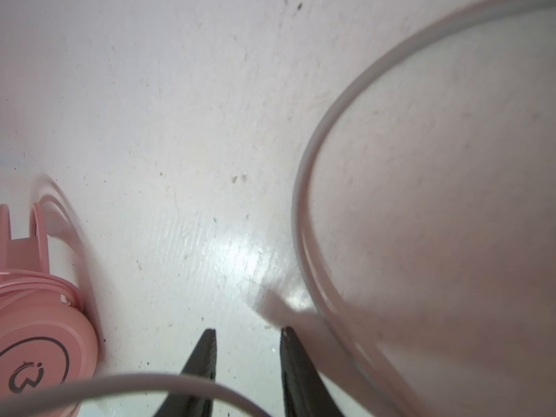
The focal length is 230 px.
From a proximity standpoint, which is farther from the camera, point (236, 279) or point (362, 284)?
point (236, 279)

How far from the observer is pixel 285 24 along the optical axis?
0.270ft

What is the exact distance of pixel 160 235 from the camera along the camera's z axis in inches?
5.26

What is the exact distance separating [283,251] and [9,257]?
25.2cm

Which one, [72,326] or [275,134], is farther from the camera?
[72,326]

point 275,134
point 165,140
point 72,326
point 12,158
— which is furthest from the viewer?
point 12,158

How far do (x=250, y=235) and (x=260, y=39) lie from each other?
0.07 meters

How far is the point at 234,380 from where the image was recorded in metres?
0.12

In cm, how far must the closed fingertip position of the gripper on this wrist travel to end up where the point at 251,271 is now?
2.6

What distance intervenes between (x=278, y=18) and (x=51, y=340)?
263mm

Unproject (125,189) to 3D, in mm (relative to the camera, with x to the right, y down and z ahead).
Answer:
(-104, -12, 147)

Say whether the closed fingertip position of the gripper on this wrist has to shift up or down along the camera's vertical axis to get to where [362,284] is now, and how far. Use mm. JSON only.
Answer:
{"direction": "up", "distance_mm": 26}

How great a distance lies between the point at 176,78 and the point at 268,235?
0.09 m

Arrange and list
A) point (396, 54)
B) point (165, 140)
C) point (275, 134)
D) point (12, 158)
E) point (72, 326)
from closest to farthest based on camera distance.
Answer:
point (396, 54), point (275, 134), point (165, 140), point (72, 326), point (12, 158)

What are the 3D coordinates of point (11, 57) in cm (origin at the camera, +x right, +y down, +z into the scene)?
(-30.5, -16.3, 23.0)

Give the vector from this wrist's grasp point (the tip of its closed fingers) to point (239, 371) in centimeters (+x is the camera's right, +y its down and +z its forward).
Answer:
(-0.6, 2.7, 2.3)

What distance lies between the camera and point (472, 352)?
0.07 meters

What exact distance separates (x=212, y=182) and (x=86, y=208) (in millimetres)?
152

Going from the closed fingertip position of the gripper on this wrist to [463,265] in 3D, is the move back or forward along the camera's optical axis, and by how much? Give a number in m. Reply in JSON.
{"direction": "back", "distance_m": 0.024}

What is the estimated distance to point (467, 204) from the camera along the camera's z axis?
6.7cm

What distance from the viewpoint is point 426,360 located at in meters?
0.08

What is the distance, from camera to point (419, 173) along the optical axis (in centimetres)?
7.1

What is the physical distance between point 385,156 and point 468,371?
0.198ft

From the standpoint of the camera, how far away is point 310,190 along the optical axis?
0.283 feet

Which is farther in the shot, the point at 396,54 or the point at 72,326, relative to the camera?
the point at 72,326

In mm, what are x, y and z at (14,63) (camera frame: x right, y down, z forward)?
(-300, -156, 229)

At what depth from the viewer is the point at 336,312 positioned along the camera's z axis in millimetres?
88
